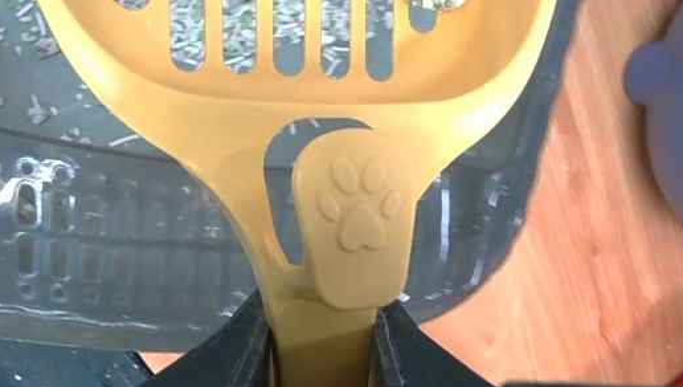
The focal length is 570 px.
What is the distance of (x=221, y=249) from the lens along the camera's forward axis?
20.2 cm

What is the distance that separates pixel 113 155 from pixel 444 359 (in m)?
0.138

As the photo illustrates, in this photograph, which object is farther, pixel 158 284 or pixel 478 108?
pixel 158 284

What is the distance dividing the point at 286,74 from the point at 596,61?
0.881 ft

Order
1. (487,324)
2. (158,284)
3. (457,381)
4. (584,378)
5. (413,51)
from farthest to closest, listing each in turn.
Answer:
1. (584,378)
2. (487,324)
3. (158,284)
4. (413,51)
5. (457,381)

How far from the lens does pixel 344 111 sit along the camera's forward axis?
10.8 cm

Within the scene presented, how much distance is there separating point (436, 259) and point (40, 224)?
145 millimetres

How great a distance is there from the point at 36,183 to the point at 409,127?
5.04 inches

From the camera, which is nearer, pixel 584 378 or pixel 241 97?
pixel 241 97

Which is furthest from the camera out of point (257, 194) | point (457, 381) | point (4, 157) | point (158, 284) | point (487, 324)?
point (487, 324)

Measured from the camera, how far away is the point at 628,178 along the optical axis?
36.2 centimetres

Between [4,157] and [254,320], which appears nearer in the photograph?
[254,320]

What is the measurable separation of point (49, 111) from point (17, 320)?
94 millimetres

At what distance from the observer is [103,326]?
18.9 cm

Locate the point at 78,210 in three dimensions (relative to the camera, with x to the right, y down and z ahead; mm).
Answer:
(-86, 5, 181)

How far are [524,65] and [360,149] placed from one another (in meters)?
0.040

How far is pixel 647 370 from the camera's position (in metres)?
0.410

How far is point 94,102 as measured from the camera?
239 millimetres

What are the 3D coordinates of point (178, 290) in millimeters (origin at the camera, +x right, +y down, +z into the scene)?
(-58, 34, 196)

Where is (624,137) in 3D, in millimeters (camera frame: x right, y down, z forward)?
(172, -34, 354)

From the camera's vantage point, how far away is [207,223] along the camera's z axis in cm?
19.9

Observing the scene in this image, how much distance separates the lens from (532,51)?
4.53 inches

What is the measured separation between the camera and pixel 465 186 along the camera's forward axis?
0.229 meters
